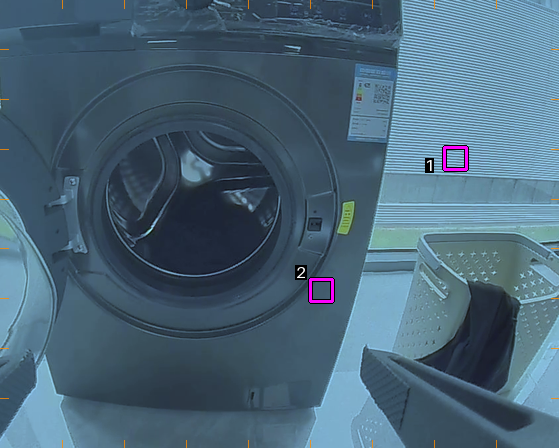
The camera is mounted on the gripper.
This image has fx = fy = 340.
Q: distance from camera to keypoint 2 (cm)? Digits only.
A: 61
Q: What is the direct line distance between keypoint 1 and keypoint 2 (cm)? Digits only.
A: 101
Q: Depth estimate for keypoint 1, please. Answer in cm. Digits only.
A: 132
